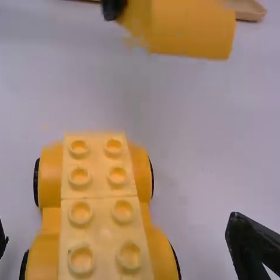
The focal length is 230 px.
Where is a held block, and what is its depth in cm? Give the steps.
Position in the image: (189, 30)
Opposite edges: (127, 29), (234, 29)
Apparent size = 234 - 127 = 107 px
Physical size: about 3.7 cm
Depth = focal length * physical size / apparent size = 230 * 3.7 / 107 = 8.0 cm
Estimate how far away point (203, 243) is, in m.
0.126
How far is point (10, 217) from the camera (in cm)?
12.4
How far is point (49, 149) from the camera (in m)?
0.121
